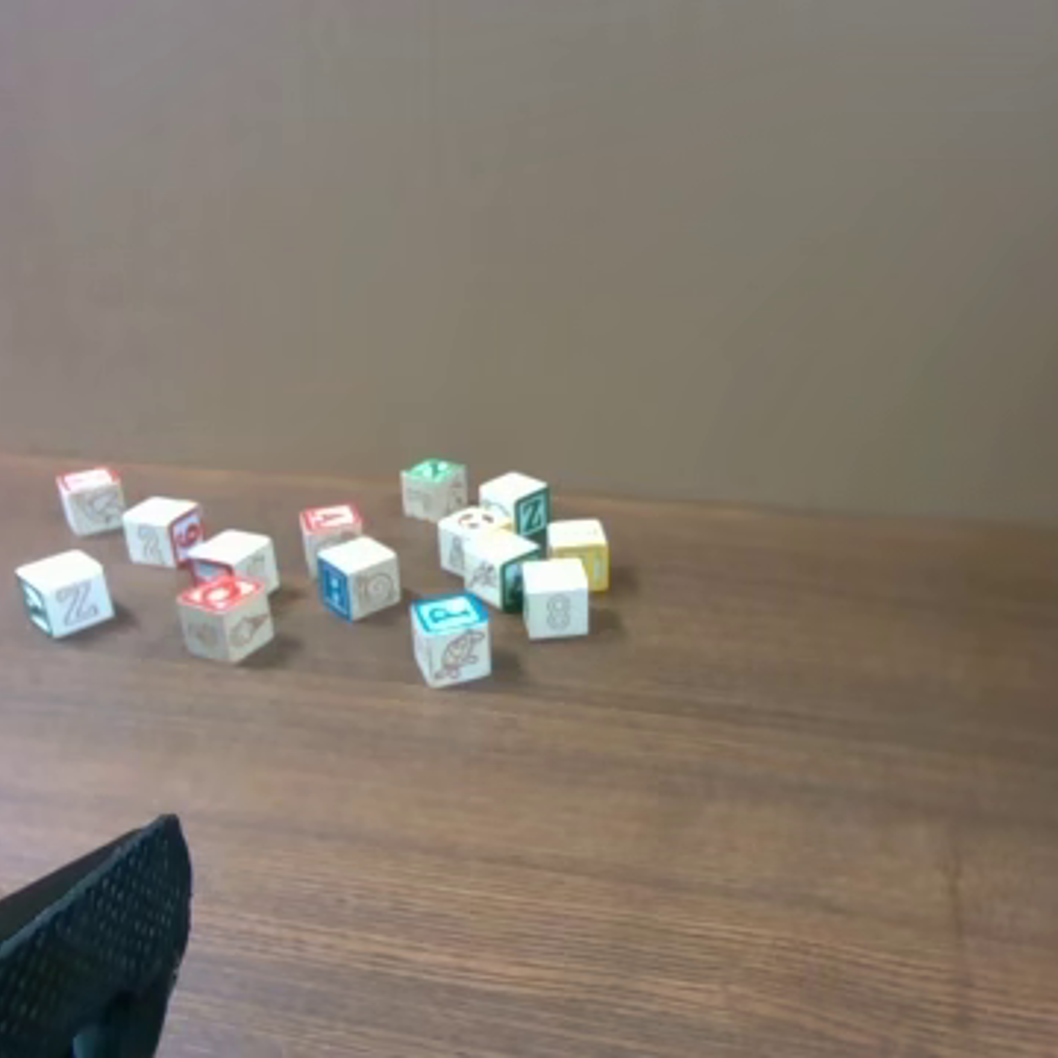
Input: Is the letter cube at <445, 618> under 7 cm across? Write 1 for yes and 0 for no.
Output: 1
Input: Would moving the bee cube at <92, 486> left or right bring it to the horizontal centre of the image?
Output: right
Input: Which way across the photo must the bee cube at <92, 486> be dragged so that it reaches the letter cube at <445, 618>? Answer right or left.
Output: right
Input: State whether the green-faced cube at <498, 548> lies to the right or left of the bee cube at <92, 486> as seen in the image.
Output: right
